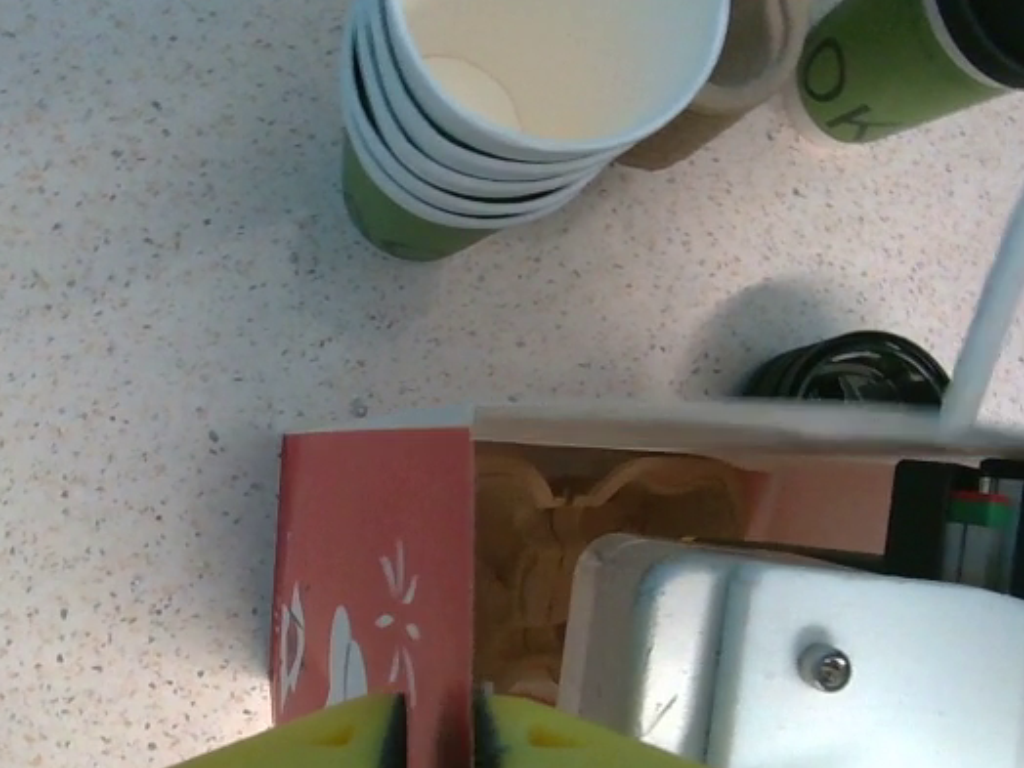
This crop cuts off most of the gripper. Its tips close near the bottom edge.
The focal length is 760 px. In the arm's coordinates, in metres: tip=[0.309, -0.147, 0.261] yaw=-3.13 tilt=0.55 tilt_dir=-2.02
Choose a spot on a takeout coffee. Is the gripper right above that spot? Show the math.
Takeout coffee: at (899, 65)
Where the gripper would land: (297, 540)
Error right in the image ~ 0.244 m
Error up in the image ~ 0.200 m
Image right, in the arm's axes = (cos(yaw), sin(yaw)) = (cos(-3.13), sin(-3.13)) = (-1.000, -0.012)
Image up, in the arm's axes = (-sin(yaw), cos(yaw)) = (0.012, -1.000)
Move = error right * image right + error up * image up = 0.244 * (-1.000, -0.012) + 0.200 * (0.012, -1.000) = (-0.242, -0.203) m
Goal = tip + move = (0.309, -0.147) + (-0.242, -0.203) = (0.067, -0.350) m
Distance to move = sqrt((-0.242)**2 + (-0.203)**2) = 0.316 m
Lined up (within 0.02 m)? 0.316 >= 0.02, so no
